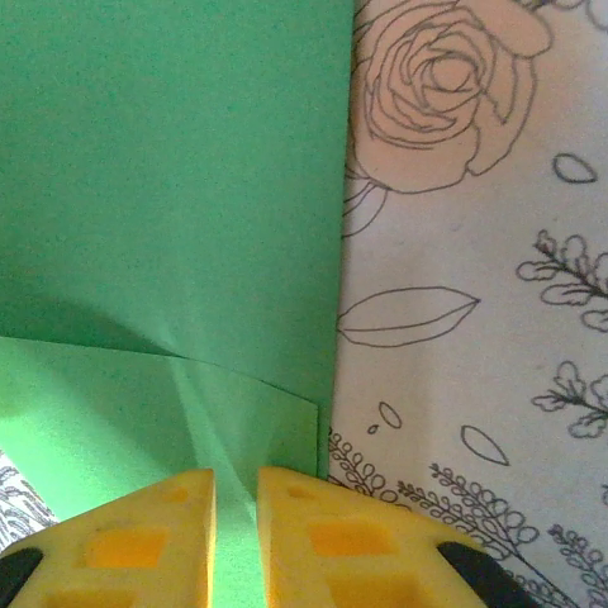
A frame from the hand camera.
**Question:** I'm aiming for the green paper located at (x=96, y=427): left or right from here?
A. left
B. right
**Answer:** A

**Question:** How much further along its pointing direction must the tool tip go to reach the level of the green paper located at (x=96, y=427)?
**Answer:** 1.8 cm

